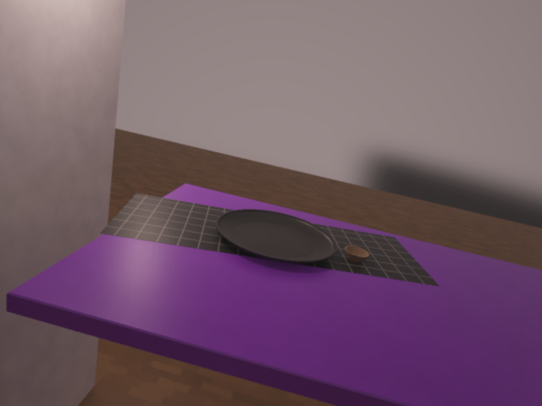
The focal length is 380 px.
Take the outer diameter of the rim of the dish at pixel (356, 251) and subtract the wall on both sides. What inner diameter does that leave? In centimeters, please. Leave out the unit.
5
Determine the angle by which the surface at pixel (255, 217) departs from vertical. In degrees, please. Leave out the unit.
75
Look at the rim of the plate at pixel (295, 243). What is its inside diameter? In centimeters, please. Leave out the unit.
25
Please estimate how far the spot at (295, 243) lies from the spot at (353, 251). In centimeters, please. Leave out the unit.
13
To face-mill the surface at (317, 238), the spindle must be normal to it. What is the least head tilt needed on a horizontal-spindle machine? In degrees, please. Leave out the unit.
77
